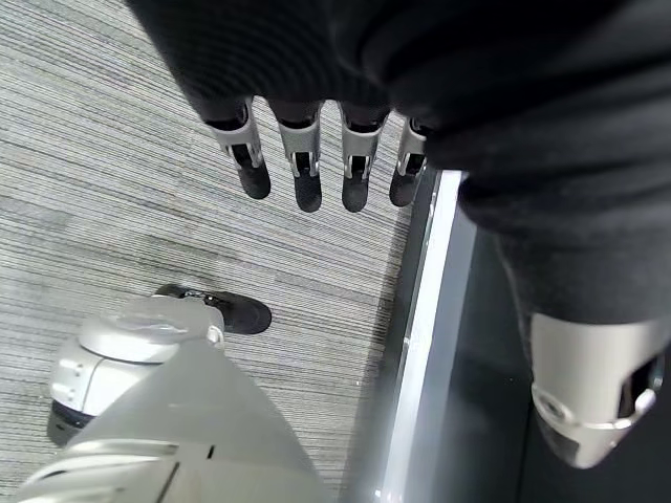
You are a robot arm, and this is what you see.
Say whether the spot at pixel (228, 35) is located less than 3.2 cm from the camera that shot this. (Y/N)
N
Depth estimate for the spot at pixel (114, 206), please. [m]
0.47 m
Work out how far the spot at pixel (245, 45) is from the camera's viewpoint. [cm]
7 cm
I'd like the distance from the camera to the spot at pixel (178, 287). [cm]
50 cm
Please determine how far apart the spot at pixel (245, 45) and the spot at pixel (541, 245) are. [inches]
3 in
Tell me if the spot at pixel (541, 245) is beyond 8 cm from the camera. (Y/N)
N
